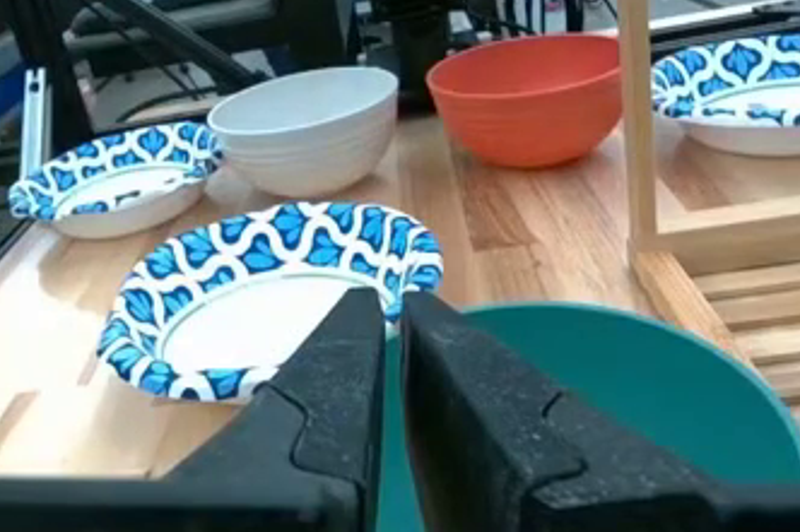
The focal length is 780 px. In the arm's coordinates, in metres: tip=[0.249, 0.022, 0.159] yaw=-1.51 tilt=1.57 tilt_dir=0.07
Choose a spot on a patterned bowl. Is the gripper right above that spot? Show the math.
Patterned bowl: at (230, 292)
Where the gripper would land: below the picture
Offset right in the picture: about -0.101 m
Offset up in the picture: about 0.320 m
Picture right, in the arm's axes = (cos(yaw), sin(yaw)) = (cos(-1.51), sin(-1.51)) = (0.061, -0.998)
Picture up, in the arm's axes = (-sin(yaw), cos(yaw)) = (0.998, 0.061)
Move = offset right * picture right + offset up * picture up = -0.101 * (0.061, -0.998) + 0.320 * (0.998, 0.061) = (0.313, 0.120) m
Target = tip + move = (0.249, 0.022) + (0.313, 0.120) = (0.562, 0.142) m
Length of the move = sqrt(0.313^2 + 0.120^2) = 0.335 m
Lined up (within 0.02 m)? 0.335 >= 0.02, so no
